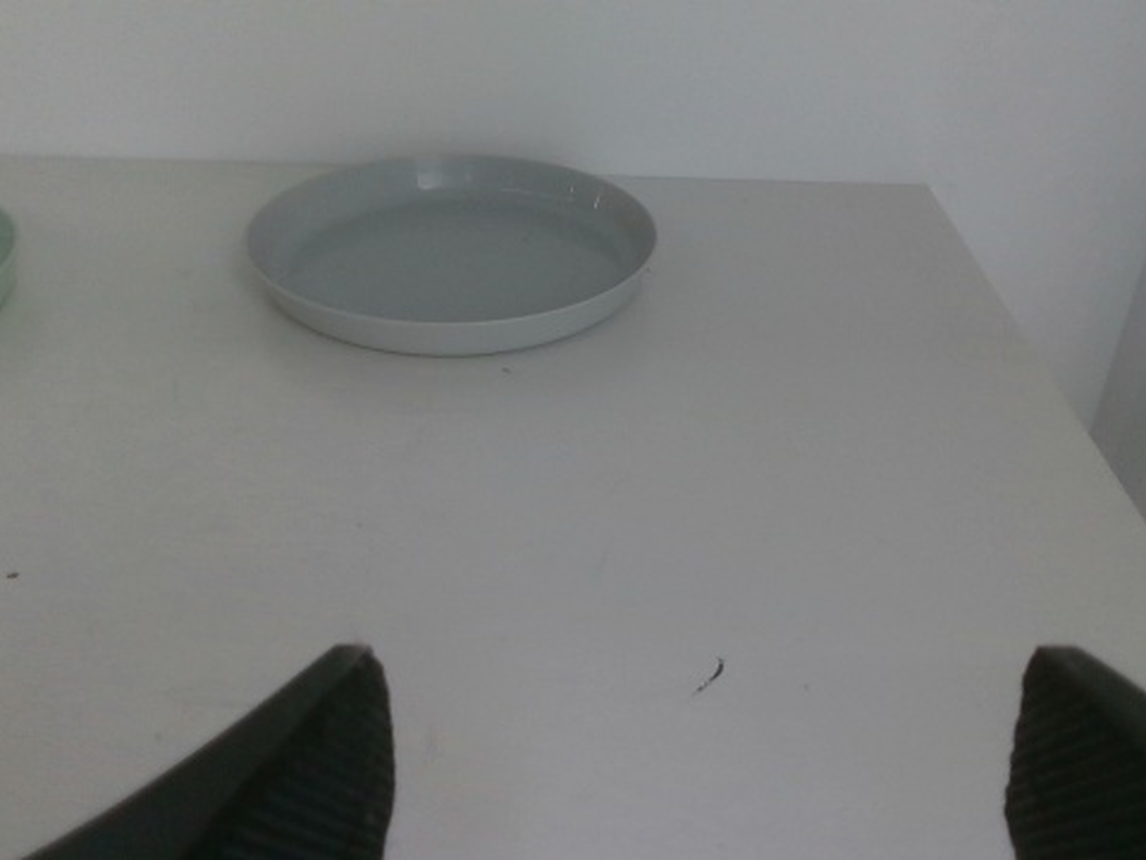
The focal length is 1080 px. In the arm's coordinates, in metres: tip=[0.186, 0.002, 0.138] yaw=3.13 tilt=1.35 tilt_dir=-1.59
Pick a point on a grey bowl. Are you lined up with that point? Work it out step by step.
Grey bowl: at (438, 254)
Spot straight below the gripper: below the picture
Gap right in the picture: about -0.110 m
Gap up in the picture: about 0.401 m
Picture right, in the arm's axes = (cos(yaw), sin(yaw)) = (cos(3.13), sin(3.13)) = (-1.000, 0.012)
Picture up, in the arm's axes = (-sin(yaw), cos(yaw)) = (-0.012, -1.000)
Move = gap right * picture right + gap up * picture up = -0.110 * (-1.000, 0.012) + 0.401 * (-0.012, -1.000) = (0.105, -0.402) m
Target = tip + move = (0.186, 0.002) + (0.105, -0.402) = (0.291, -0.400) m
Length of the move = sqrt(0.105^2 + (-0.402)^2) = 0.415 m
Lined up (within 0.02 m)? 0.415 >= 0.02, so no
